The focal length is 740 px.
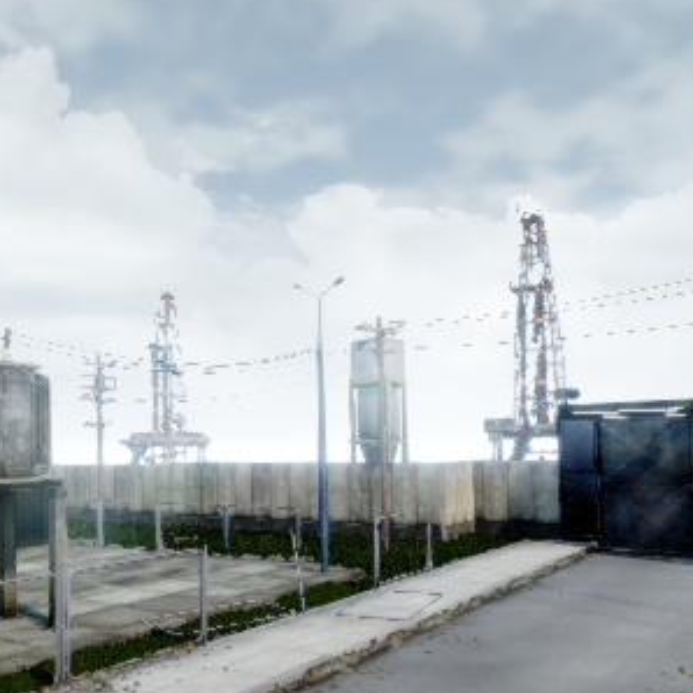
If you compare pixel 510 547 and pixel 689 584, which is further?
pixel 510 547

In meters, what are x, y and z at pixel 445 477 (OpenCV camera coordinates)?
(4.39, 6.25, 33.52)

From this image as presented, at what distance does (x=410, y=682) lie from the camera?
45.4 feet

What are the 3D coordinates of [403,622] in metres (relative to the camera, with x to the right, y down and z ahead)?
(1.38, 6.98, 17.98)

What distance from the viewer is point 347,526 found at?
1406 inches

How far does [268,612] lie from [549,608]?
308 inches

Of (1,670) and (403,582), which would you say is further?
(403,582)

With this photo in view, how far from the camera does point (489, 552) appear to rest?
30.0 meters

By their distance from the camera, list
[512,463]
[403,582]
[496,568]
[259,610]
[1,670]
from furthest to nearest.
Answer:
[512,463], [496,568], [403,582], [259,610], [1,670]

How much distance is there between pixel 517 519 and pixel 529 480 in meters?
1.95

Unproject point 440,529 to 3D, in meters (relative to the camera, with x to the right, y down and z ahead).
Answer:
(4.17, 8.52, 33.16)

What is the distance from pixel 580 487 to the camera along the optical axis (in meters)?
33.5

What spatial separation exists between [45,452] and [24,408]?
165 centimetres

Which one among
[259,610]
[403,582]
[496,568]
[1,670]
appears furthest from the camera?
[496,568]

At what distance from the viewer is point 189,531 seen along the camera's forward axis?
3786 cm

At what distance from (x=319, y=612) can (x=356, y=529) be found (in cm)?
1650

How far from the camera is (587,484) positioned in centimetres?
3329

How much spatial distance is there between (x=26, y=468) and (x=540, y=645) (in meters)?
12.7

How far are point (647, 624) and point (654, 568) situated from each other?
9211 millimetres

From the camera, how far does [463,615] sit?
19.6 meters

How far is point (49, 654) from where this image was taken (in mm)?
15152

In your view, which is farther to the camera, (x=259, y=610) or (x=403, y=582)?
(x=403, y=582)

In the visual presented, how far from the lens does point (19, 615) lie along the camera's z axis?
18.8 m
